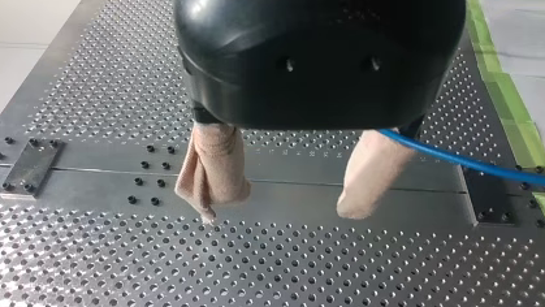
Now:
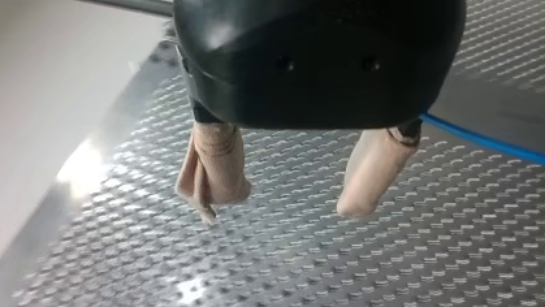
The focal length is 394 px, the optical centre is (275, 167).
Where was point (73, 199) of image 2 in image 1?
out of view
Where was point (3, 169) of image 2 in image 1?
out of view
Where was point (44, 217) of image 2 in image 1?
out of view
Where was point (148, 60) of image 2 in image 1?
out of view
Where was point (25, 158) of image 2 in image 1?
out of view
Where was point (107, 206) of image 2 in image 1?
out of view
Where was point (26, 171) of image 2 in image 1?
out of view
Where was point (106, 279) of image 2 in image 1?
out of view
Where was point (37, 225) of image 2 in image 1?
out of view
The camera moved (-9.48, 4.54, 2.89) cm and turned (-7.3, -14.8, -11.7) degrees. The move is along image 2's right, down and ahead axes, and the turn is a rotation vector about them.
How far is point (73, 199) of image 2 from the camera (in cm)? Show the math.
Match in image 1: out of view, so can't triangulate
Depth by eye ≈ 47.2 cm
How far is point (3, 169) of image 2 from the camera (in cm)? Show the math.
Match in image 1: out of view, so can't triangulate
Depth by eye ≈ 52.0 cm
